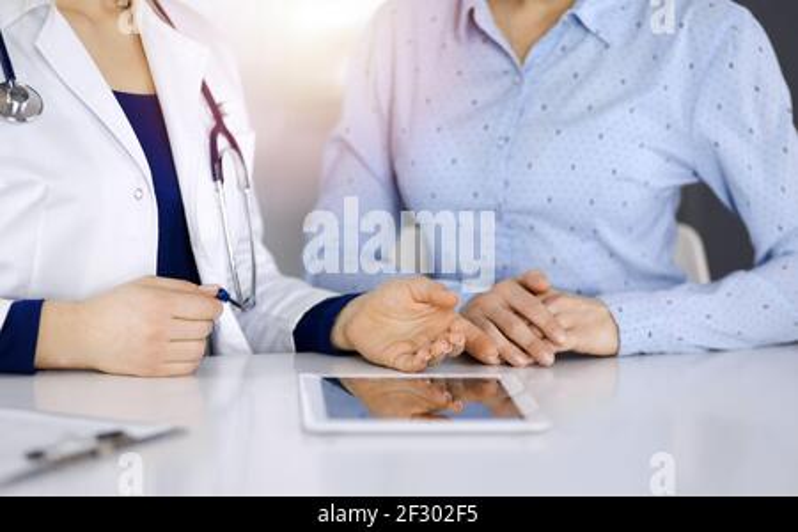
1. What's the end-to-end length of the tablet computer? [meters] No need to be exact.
around 0.2 metres
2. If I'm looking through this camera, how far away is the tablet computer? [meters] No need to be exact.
around 1.6 metres
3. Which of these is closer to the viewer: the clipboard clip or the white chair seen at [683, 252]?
the clipboard clip
